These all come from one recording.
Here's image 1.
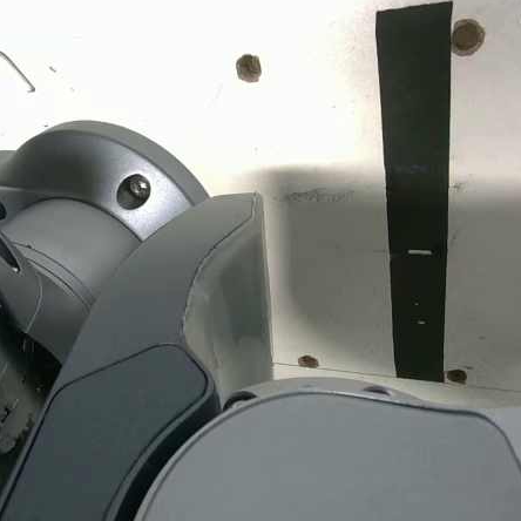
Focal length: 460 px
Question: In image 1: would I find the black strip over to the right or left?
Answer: Right

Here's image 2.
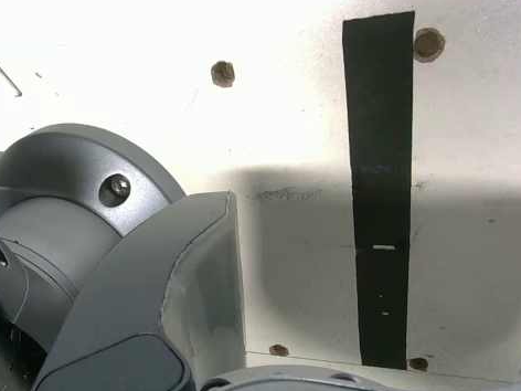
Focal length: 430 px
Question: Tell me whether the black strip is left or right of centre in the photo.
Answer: Right

